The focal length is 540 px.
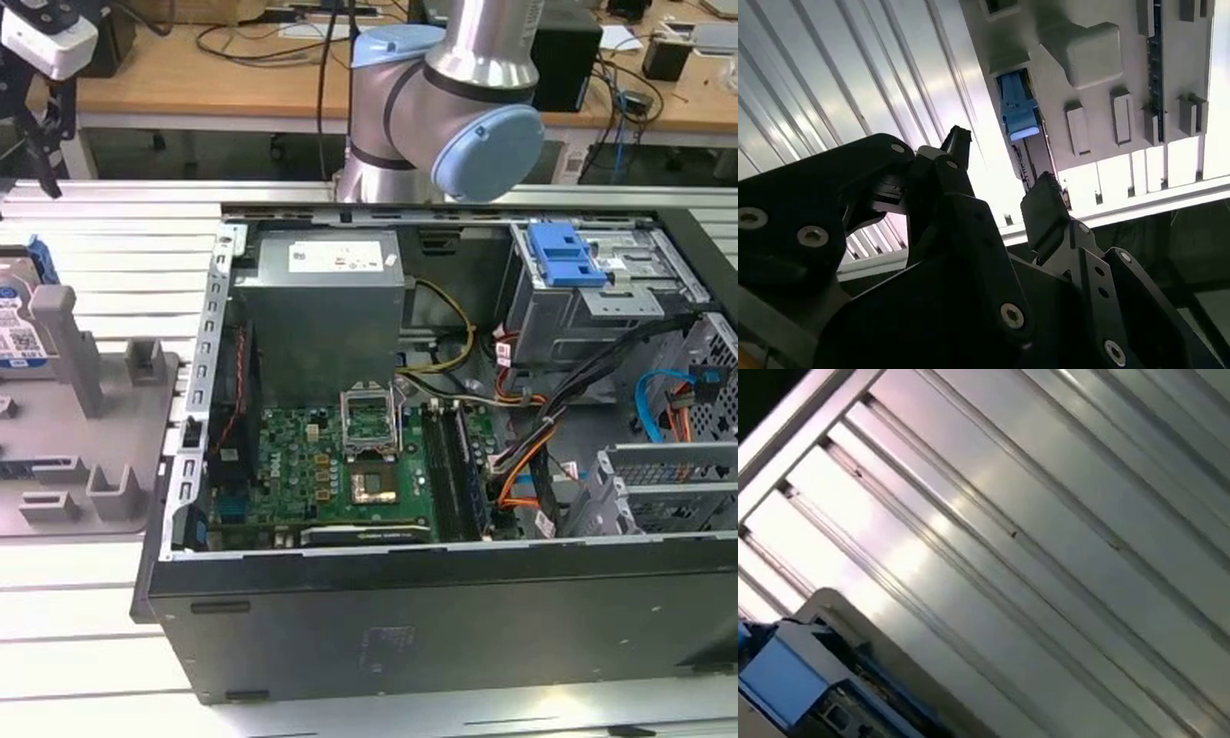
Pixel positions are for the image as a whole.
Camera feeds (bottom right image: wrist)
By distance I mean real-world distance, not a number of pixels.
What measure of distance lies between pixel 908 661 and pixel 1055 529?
0.422ft

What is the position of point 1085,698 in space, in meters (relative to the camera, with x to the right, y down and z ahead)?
(0.065, 0.094, 0.344)

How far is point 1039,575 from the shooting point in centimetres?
35.3

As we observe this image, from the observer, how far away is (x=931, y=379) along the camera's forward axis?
36.9 centimetres

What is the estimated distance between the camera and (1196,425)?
0.376 metres

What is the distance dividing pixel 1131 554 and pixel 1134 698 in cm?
9.5

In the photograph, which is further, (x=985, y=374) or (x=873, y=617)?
(x=985, y=374)

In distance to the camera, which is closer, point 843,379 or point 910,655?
point 910,655

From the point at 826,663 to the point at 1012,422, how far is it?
0.222 metres

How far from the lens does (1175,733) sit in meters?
0.345

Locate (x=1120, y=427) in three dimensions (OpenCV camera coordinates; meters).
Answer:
(0.090, -0.083, 0.372)

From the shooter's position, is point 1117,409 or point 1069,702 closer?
point 1069,702

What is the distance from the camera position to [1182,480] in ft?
1.214

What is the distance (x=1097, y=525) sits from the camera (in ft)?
1.191

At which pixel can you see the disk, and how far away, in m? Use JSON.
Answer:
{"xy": [846, 729], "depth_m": 0.181}

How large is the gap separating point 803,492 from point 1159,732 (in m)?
0.279

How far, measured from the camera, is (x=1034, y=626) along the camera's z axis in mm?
349

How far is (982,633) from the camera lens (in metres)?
0.344
